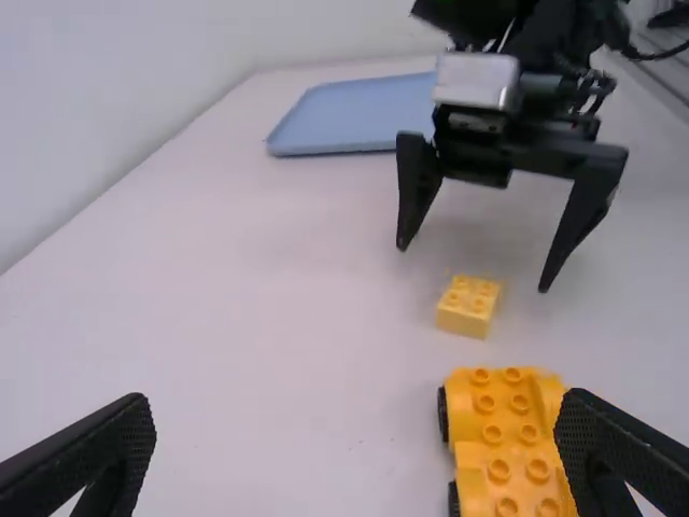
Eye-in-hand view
How wide is the yellow block located at 467,304 from the gripper's point of view?
A. 2.2 in
B. 1.3 in
-> B
How far away from the viewer does the yellow block located at 467,304 sit?
A. 10.5 in
B. 2.1 in
C. 6.1 in
D. 3.6 in
-> A
